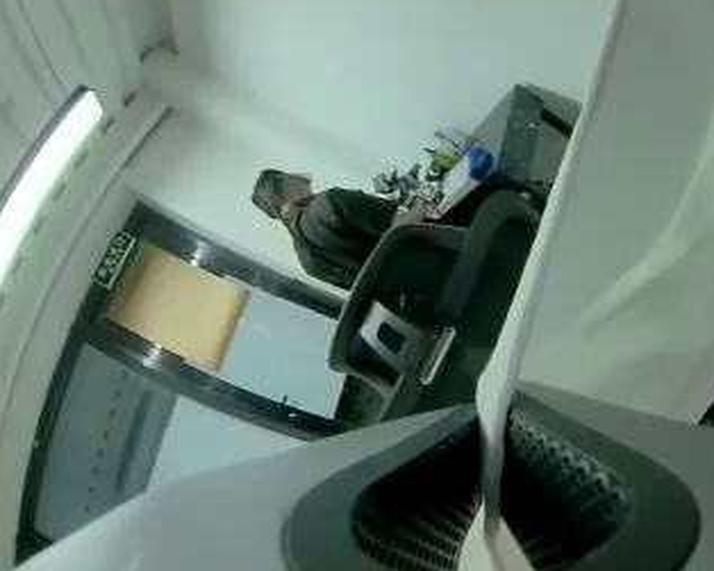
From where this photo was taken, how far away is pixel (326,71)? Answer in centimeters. about 162.4 cm
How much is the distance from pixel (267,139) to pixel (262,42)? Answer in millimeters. about 629 mm
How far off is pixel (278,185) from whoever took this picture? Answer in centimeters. about 141.1 cm
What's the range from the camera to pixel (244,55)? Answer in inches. about 69.4 in
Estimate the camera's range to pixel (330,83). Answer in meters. about 1.689 m
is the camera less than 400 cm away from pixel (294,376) yes
